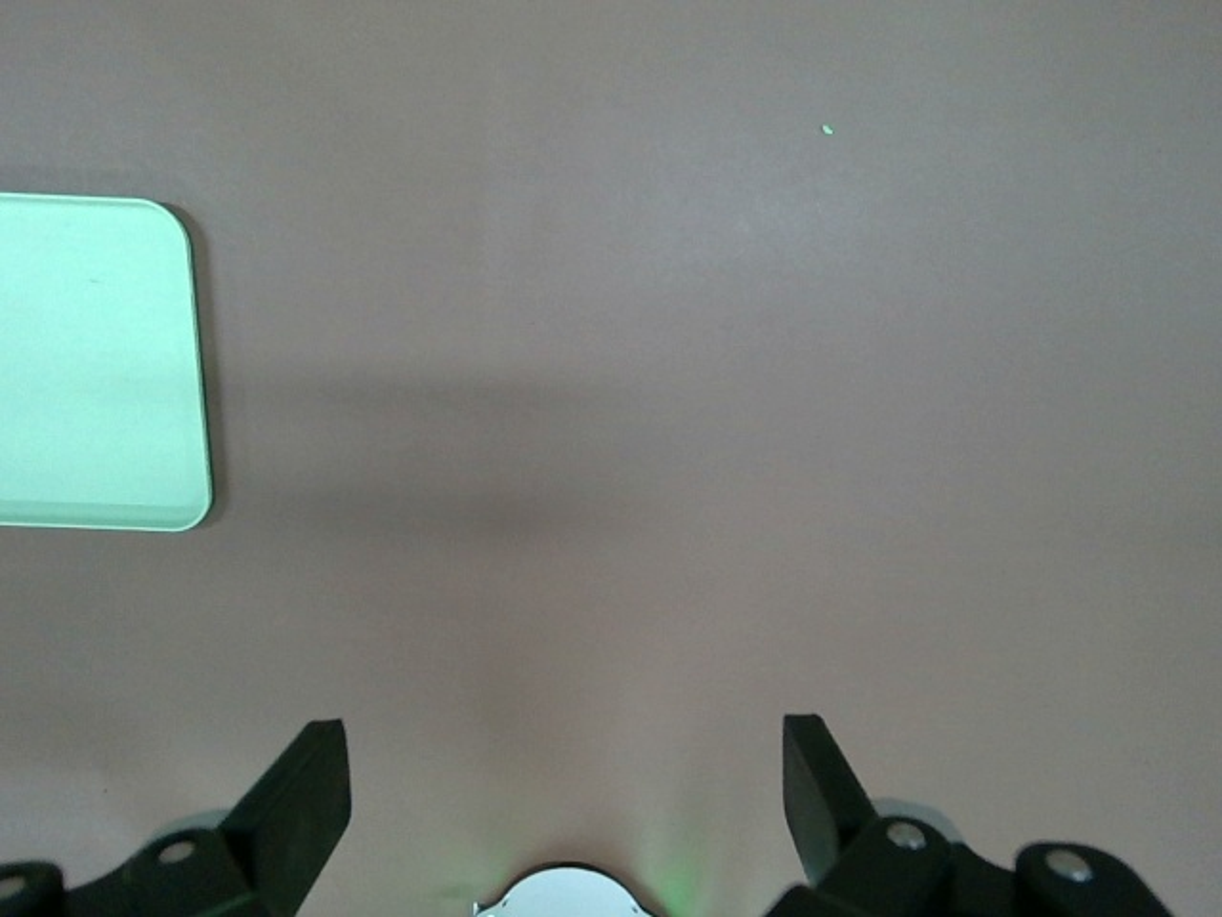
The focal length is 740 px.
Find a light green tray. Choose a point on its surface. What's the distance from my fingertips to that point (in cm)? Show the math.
Where the fingertips would meet: at (567, 730), depth ≈ 16.4 cm
Light green tray: at (104, 430), depth ≈ 60.6 cm
Ahead = object depth − fingertip depth = 60.6 − 16.4 = 44.2 cm
Right of the fingertips ≈ -41.3 cm
Down from the fingertips ≈ -8.5 cm
Straight-line distance = √(ahead² + right² + down²) = √(44.2² + (-41.3)² + (-8.5)²) = 61.1 cm
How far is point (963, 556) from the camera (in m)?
0.62
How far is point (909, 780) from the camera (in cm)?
67.8
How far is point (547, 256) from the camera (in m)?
0.57
